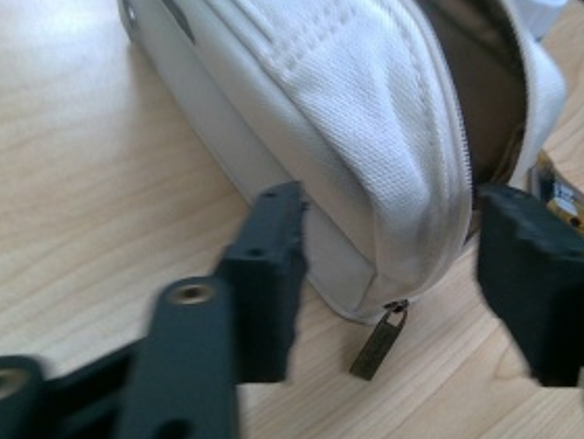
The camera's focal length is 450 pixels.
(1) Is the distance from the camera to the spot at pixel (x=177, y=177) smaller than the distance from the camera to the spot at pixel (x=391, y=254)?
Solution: no
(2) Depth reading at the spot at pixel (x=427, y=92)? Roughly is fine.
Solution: Seen from the camera, the spot at pixel (x=427, y=92) lies at a depth of 104 mm.
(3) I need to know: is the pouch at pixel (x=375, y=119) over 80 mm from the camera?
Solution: yes
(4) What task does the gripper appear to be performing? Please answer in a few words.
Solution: Opening or closing a zippered pouch.
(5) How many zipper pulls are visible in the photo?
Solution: There is one zipper pull visible.
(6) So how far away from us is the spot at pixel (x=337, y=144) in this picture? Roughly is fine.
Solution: The depth of the spot at pixel (x=337, y=144) is 111 mm.
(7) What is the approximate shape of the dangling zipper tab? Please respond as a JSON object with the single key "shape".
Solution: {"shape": "rectangular"}
